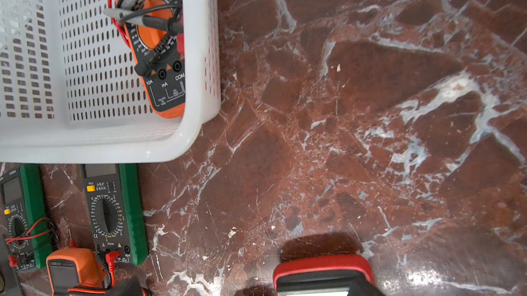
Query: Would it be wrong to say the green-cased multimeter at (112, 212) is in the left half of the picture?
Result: No
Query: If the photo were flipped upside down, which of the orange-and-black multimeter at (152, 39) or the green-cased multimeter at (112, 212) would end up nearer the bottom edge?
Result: The orange-and-black multimeter
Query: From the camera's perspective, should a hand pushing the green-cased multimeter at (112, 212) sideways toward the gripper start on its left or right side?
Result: Left
